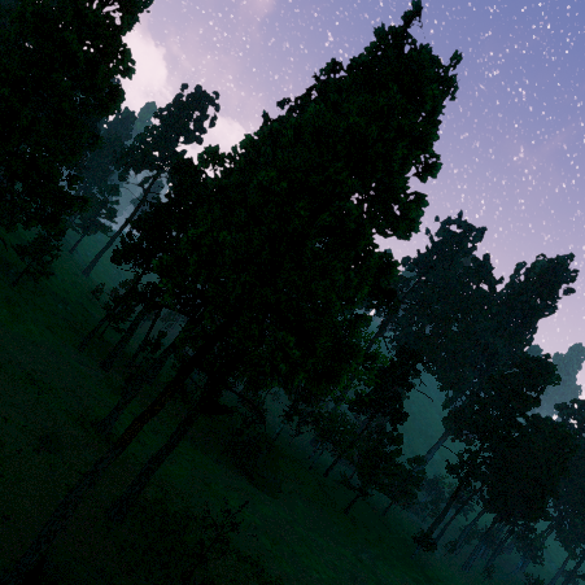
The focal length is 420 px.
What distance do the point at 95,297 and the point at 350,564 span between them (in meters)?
54.4

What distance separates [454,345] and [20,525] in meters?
73.6

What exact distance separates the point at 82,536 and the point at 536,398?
67.1m

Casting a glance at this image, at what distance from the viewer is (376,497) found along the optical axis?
7315 cm

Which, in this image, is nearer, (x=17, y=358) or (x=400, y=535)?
(x=17, y=358)

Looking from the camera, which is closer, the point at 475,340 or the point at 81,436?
the point at 81,436

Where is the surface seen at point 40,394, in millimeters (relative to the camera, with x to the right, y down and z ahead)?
(-20150, 8238, 30951)

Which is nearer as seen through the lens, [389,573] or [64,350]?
[64,350]

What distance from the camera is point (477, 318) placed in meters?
79.2

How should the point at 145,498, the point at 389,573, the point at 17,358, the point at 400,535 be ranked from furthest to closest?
the point at 400,535, the point at 389,573, the point at 17,358, the point at 145,498

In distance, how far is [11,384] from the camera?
29454 millimetres

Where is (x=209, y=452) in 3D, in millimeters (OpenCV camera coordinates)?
(-10354, 19780, 49275)

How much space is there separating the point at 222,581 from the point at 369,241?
83.6ft

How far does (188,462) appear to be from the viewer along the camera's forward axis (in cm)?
4192

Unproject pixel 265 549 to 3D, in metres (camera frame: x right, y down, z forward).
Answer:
(-2.51, 22.94, 35.53)

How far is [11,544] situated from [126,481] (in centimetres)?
1192

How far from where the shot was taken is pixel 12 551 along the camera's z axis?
59.8 feet

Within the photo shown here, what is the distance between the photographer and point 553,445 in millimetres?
73647

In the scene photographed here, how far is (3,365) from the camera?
3075 centimetres

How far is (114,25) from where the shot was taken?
19218 millimetres

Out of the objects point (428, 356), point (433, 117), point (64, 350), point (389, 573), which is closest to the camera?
point (433, 117)

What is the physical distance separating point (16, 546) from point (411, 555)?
193ft

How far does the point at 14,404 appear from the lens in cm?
2783
